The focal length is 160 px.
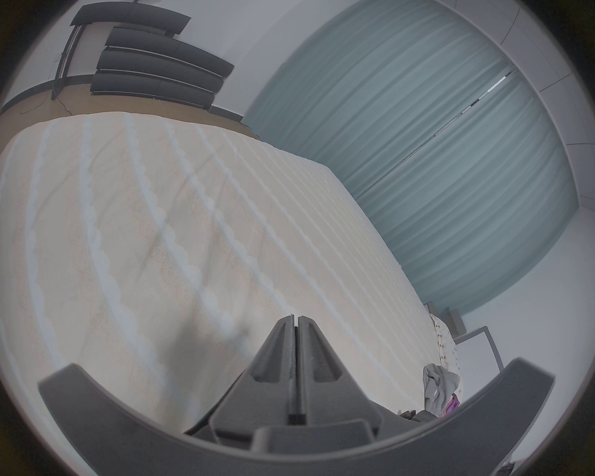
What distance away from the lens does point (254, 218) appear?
26.6 cm

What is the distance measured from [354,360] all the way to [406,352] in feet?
1.112

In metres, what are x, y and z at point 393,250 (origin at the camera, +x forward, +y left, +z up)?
(1.348, -0.893, -0.114)

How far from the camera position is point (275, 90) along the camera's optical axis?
1.382m

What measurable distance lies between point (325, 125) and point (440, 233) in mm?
1419

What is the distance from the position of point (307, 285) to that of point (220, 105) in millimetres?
2104

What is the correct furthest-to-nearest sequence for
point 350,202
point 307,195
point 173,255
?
point 350,202
point 307,195
point 173,255

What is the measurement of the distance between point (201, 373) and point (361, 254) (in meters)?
0.542

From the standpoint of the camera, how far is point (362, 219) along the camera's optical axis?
0.896 m

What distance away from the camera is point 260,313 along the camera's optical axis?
178 mm

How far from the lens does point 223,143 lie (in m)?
0.327

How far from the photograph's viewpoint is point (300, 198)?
17.33 inches

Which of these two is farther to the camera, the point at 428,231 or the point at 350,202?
the point at 428,231

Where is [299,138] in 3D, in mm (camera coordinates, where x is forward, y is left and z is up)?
(1446, -27, 995)

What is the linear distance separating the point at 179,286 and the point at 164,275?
0.018 metres

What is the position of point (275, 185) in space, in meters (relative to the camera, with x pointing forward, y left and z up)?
(0.383, 0.053, 0.130)

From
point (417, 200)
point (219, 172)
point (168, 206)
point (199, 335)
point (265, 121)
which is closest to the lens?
point (199, 335)

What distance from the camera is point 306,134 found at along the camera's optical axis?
1.403 metres

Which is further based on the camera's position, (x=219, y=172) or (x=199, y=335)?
(x=219, y=172)

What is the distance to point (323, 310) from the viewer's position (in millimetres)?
253

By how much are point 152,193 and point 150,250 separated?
0.264ft

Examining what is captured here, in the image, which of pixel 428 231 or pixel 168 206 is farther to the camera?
pixel 428 231

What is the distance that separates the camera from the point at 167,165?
188 mm
